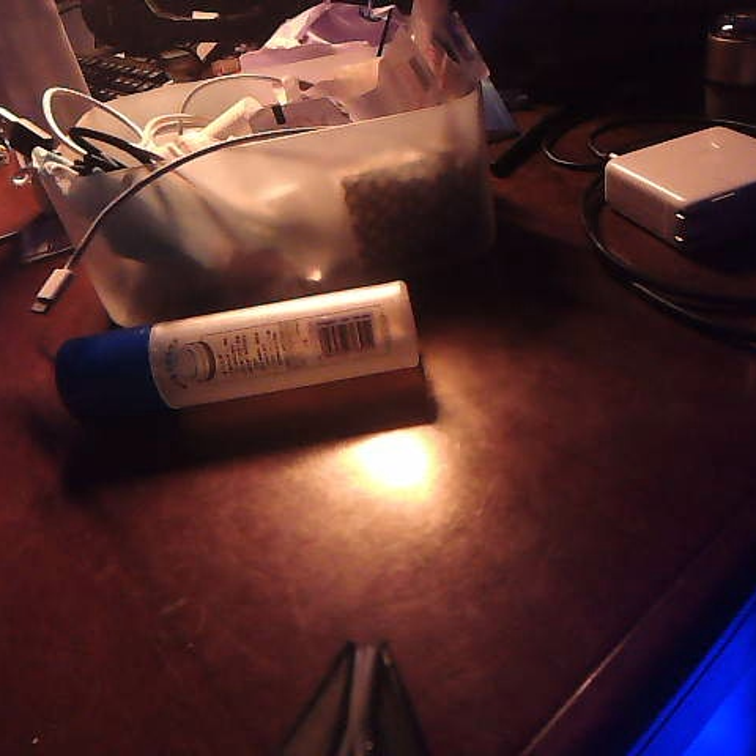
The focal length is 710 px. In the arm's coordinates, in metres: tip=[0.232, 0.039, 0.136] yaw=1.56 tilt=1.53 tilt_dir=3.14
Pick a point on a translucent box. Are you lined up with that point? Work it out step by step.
Translucent box: at (281, 219)
Spot straight below the gripper: below the picture
Error right in the picture ≈ -0.078 m
Error up in the picture ≈ 0.278 m
Picture right, in the arm's axes = (cos(yaw), sin(yaw)) = (cos(1.56), sin(1.56)) = (0.011, 1.000)
Picture up, in the arm's axes = (-sin(yaw), cos(yaw)) = (-1.000, 0.011)
Move = error right · picture right + error up · picture up = -0.078 · (0.011, 1.000) + 0.278 · (-1.000, 0.011) = (-0.279, -0.075) m
Goal = tip + move = (0.232, 0.039) + (-0.279, -0.075) = (-0.047, -0.036) m
Length of the move = √((-0.279)² + (-0.075)²) = 0.289 m
Lined up (within 0.02 m)? 0.289 ≥ 0.02, so no
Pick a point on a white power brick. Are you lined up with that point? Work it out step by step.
White power brick: at (707, 185)
Spot straight below the gripper: below the picture
Error right in the picture ≈ 0.134 m
Error up in the picture ≈ 0.295 m
Picture right, in the arm's axes = (cos(yaw), sin(yaw)) = (cos(1.56), sin(1.56)) = (0.011, 1.000)
Picture up, in the arm's axes = (-sin(yaw), cos(yaw)) = (-1.000, 0.011)
Move = error right · picture right + error up · picture up = 0.134 · (0.011, 1.000) + 0.295 · (-1.000, 0.011) = (-0.294, 0.137) m
Goal = tip + move = (0.232, 0.039) + (-0.294, 0.137) = (-0.062, 0.176) m
Length of the move = √((-0.294)² + 0.137²) = 0.324 m
Lined up (within 0.02 m)? 0.324 ≥ 0.02, so no
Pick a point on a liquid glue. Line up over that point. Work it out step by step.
Liquid glue: at (241, 352)
Spot straight below the gripper: below the picture
Error right in the picture ≈ -0.084 m
Error up in the picture ≈ 0.192 m
Picture right, in the arm's axes = (cos(yaw), sin(yaw)) = (cos(1.56), sin(1.56)) = (0.011, 1.000)
Picture up, in the arm's axes = (-sin(yaw), cos(yaw)) = (-1.000, 0.011)
Move = error right · picture right + error up · picture up = -0.084 · (0.011, 1.000) + 0.192 · (-1.000, 0.011) = (-0.193, -0.082) m
Goal = tip + move = (0.232, 0.039) + (-0.193, -0.082) = (0.039, -0.043) m
Length of the move = √((-0.193)² + (-0.082)²) = 0.210 m
Already lined up (within 0.02 m)? 0.210 ≥ 0.02, so no
